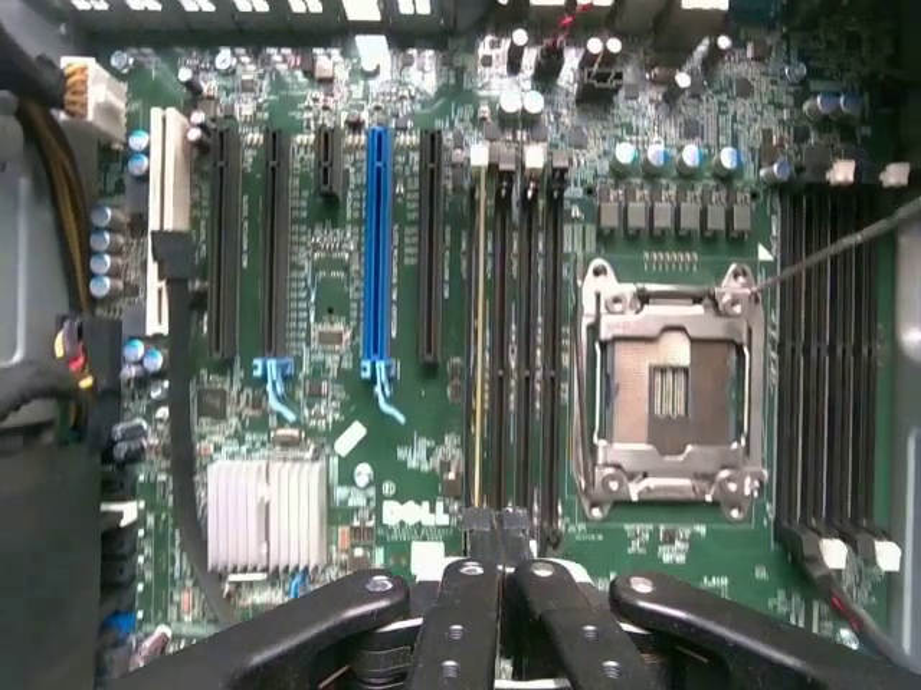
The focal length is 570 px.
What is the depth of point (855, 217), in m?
0.222
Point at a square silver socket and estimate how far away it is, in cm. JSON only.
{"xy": [672, 387], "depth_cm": 22.2}
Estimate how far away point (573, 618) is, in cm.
9.0
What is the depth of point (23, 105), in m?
0.187
